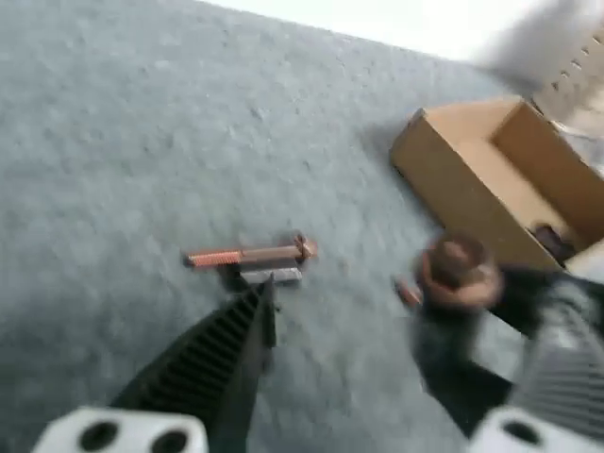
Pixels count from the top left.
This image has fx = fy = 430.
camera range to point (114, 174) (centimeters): 25
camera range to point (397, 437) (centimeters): 21
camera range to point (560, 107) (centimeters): 51
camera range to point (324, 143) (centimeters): 34
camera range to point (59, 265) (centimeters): 21
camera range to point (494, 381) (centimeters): 11
